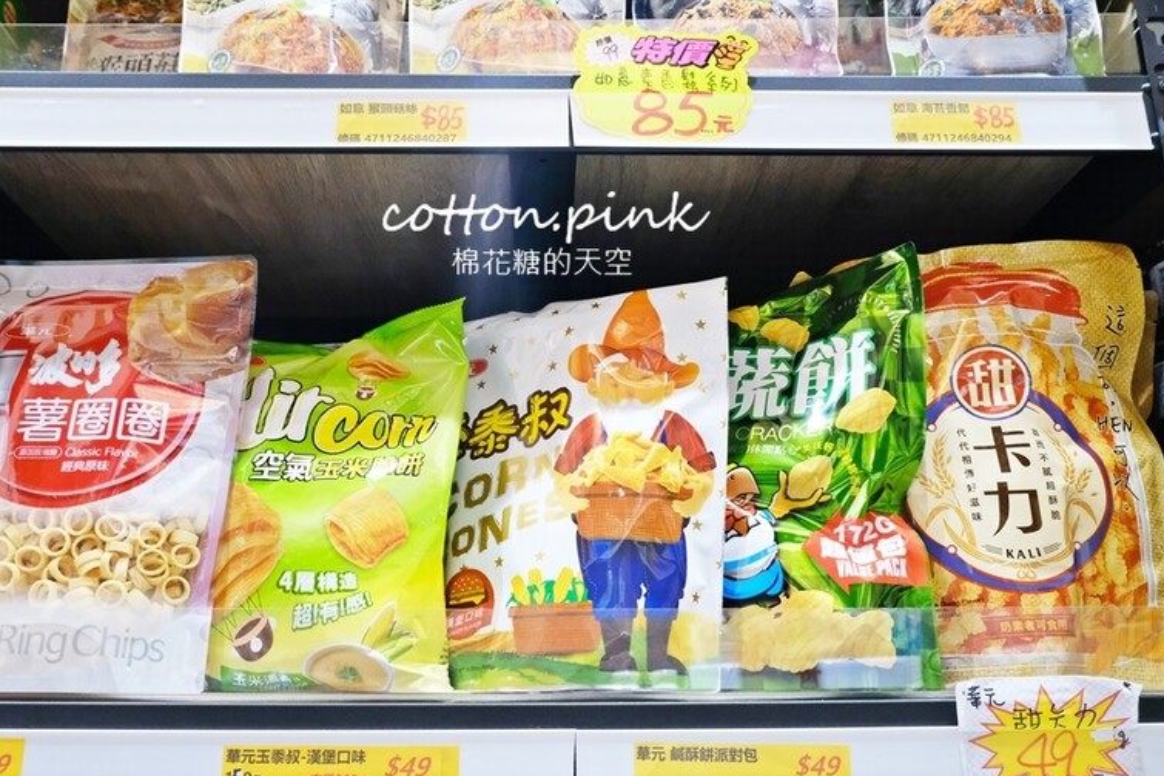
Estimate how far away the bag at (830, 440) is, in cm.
68.8
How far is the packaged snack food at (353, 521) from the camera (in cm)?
66.9
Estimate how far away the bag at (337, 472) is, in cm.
66.9
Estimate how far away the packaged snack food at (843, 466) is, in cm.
68.8
